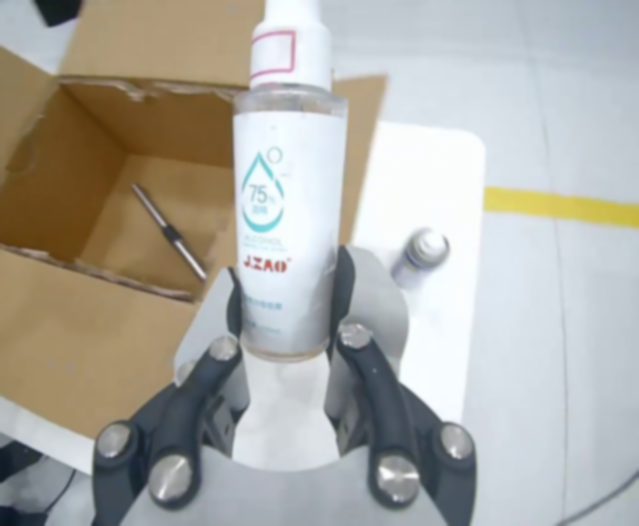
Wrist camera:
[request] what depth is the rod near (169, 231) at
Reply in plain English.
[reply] Maybe 429 mm.
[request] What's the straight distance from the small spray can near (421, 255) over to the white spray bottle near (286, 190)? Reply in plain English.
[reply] Close to 253 mm.
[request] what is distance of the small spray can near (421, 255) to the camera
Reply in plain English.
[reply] The camera is 319 mm from the small spray can near (421, 255).
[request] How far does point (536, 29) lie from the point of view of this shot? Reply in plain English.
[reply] About 1400 mm from the camera.
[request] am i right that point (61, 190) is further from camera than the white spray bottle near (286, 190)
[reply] yes
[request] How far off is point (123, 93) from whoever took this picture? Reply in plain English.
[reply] 349 mm or so.
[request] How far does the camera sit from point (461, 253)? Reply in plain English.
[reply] Around 426 mm.
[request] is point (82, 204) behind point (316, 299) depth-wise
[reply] yes
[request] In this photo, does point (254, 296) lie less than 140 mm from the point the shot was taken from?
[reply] yes
